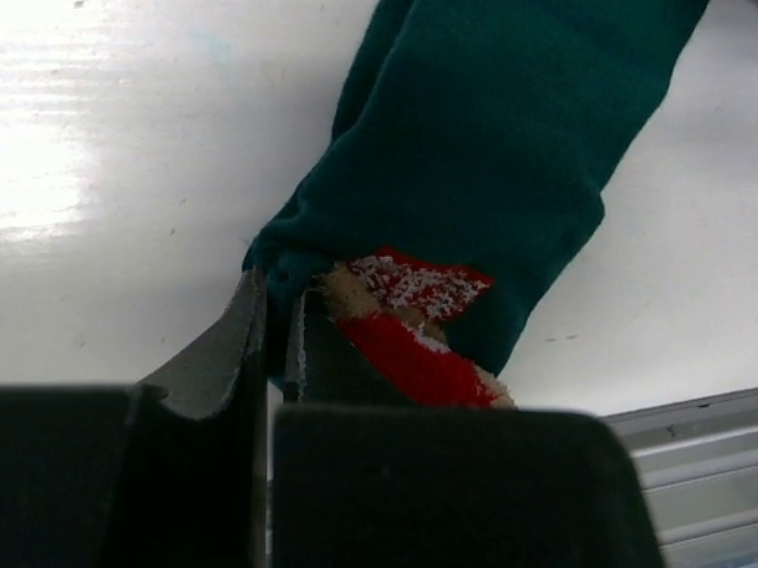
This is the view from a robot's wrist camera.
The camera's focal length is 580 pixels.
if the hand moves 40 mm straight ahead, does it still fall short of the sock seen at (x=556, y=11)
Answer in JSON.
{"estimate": true}
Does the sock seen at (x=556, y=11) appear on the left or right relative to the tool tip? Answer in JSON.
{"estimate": "right"}
